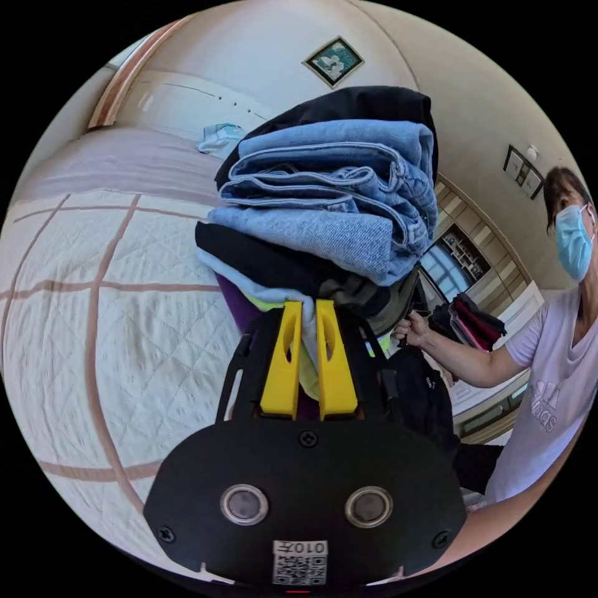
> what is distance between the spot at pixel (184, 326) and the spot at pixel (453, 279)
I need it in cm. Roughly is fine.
551 cm.
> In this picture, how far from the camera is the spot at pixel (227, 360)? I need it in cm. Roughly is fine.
23 cm.
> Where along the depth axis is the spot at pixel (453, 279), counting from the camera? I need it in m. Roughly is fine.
3.61 m.
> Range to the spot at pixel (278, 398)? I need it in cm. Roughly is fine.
7 cm.
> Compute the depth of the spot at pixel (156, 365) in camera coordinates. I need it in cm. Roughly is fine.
16 cm.
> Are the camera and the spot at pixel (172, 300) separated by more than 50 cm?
No.
